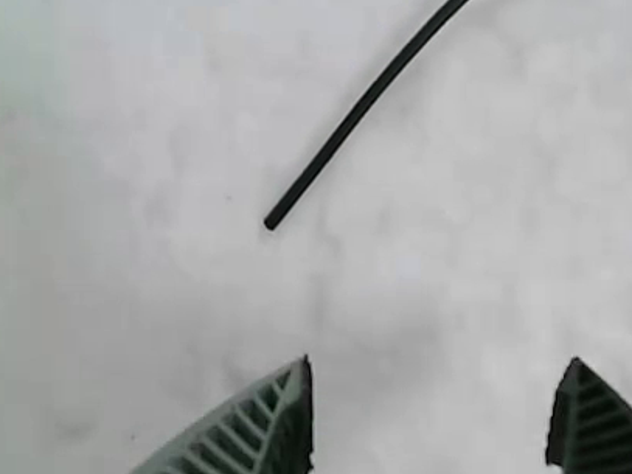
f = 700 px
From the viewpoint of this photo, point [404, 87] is 15 cm away.
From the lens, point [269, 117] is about 16 cm away.
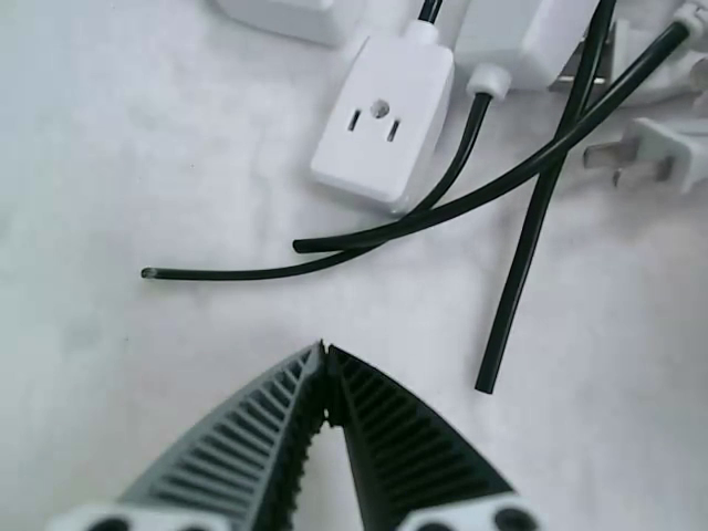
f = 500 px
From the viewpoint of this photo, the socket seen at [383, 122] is 12 cm away.
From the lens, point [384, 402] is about 10 cm away.
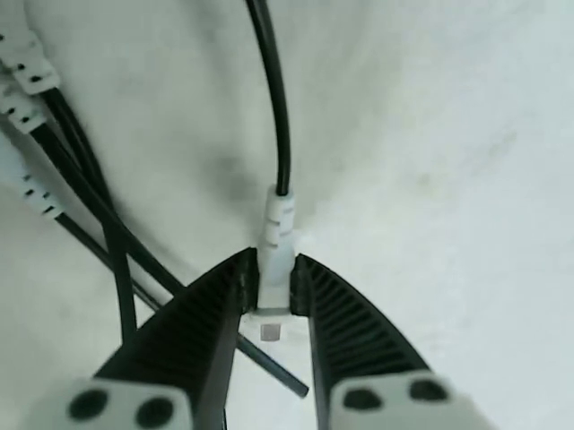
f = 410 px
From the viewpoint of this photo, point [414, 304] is 15 cm away.
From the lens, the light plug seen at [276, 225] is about 12 cm away.
